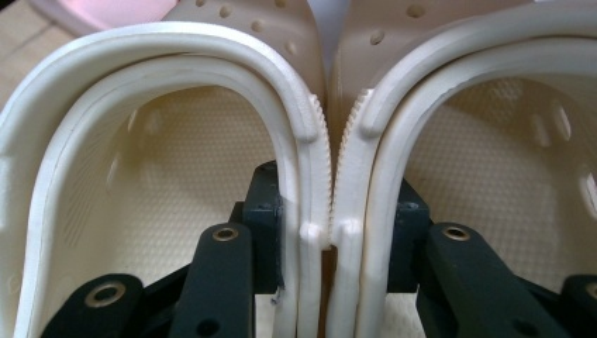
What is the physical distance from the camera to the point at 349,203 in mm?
76

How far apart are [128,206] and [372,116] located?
15.4 cm

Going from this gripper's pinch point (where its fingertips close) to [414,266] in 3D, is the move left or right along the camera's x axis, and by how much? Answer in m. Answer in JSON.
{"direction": "right", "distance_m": 0.021}

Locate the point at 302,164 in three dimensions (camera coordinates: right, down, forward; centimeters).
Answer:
(0.1, -0.1, 8.1)

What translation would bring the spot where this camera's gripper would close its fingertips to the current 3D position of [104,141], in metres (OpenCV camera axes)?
(-0.083, -0.017, 0.005)

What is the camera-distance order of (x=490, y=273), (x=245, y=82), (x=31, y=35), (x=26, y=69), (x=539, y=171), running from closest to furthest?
(x=490, y=273) < (x=245, y=82) < (x=539, y=171) < (x=26, y=69) < (x=31, y=35)

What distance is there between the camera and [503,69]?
72mm

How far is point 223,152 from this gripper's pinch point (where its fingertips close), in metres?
0.083

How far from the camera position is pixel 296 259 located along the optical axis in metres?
0.082

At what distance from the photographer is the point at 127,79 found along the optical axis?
0.084 m

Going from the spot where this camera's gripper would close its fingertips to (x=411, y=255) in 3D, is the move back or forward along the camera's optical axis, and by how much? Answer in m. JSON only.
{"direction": "back", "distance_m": 0.034}

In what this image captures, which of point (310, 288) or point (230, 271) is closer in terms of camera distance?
point (230, 271)

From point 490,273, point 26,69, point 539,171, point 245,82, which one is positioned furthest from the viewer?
point 26,69

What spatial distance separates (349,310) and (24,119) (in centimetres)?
10.1

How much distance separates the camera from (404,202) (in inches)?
3.08

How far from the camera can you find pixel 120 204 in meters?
0.167

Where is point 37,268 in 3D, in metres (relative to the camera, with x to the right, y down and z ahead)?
(-0.082, 0.031, 0.095)

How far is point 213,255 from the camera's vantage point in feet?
0.213

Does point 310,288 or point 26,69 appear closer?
point 310,288

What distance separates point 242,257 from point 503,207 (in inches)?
5.48

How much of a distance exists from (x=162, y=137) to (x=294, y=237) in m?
0.130

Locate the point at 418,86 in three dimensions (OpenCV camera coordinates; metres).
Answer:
(0.028, -0.019, 0.072)

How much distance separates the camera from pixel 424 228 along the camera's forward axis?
3.02 inches

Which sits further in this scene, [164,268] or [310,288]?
[164,268]

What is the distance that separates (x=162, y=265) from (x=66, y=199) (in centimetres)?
7.1

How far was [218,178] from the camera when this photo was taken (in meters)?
0.173
